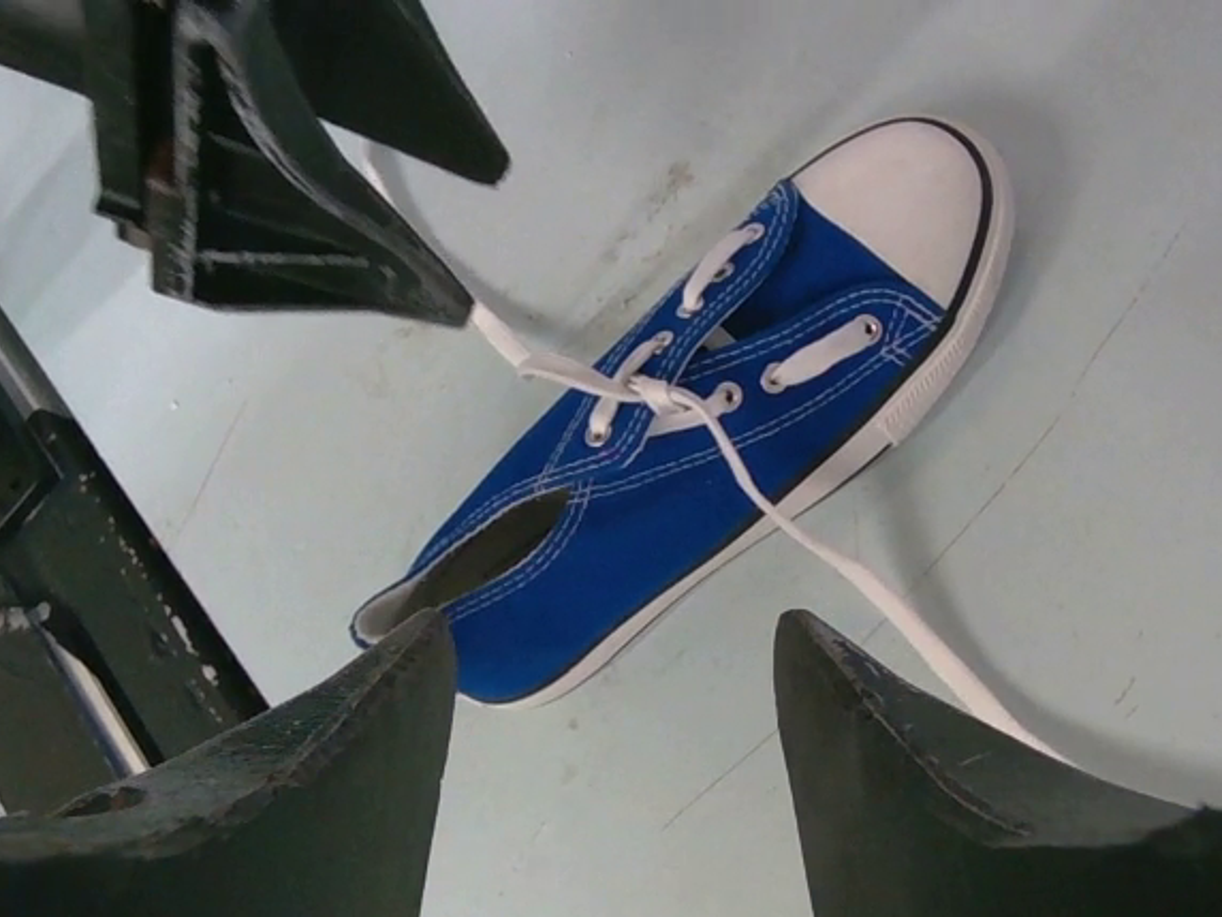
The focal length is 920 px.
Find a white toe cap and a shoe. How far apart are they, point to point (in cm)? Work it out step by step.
White toe cap: at (891, 182), depth ≈ 29.0 cm
Shoe: at (791, 358), depth ≈ 28.0 cm
Difference in the image plane ≈ 6.7 cm
Depth difference = 29.0 - 28.0 = 1.0 cm
Straight-line distance = √(difference in the image plane² + depth difference²) = √(6.7² + 1.0²) = 6.8 cm
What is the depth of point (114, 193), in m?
0.228
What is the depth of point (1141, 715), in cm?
27.5
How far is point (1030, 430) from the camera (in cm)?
30.0
